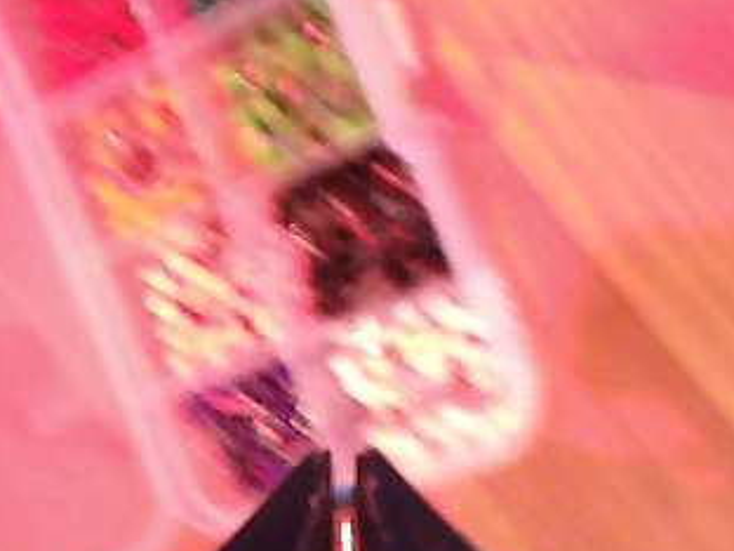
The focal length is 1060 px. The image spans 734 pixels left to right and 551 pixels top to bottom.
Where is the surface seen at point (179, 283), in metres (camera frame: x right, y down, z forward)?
(-0.032, 0.001, 0.180)

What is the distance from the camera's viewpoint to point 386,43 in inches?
6.02

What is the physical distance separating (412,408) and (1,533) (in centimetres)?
10.0

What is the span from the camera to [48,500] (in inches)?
8.23

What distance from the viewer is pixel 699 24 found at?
0.15 m

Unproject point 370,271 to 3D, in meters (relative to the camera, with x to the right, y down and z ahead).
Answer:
(0.001, -0.001, 0.165)

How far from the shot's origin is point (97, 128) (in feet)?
0.58

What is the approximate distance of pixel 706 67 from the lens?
15.2 centimetres

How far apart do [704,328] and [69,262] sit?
0.336ft

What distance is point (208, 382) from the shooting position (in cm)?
17.8

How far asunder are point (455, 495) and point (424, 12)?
7.9 centimetres

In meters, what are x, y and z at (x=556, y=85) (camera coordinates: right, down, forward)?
(0.028, -0.028, 0.160)

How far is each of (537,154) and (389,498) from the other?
0.07 m

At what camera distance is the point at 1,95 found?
0.580ft

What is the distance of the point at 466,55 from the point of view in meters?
0.16

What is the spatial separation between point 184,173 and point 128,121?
0.52 inches

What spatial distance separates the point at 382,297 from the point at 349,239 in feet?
0.03

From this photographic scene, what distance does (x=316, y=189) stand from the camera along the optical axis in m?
0.17
